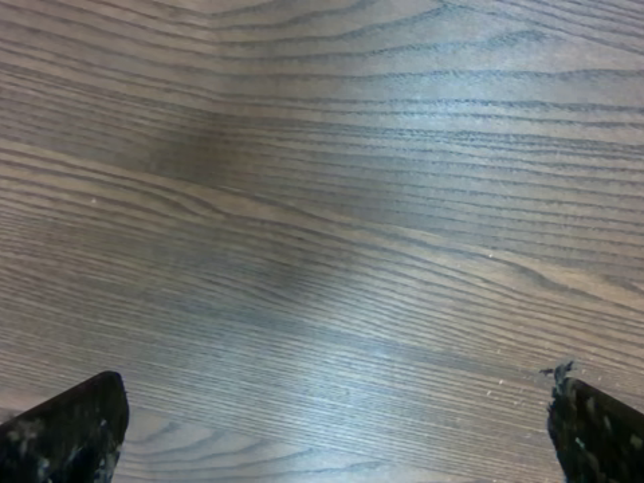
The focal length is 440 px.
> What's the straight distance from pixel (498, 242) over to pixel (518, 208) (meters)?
The distance is about 0.023 meters.
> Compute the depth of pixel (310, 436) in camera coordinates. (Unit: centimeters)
About 29.6 centimeters.
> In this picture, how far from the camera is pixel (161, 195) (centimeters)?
About 25.4 centimeters.
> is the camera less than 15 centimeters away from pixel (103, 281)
no
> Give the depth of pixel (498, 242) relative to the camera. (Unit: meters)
Estimated at 0.254 meters.
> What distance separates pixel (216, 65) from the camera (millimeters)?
It's roughly 234 millimeters from the lens.
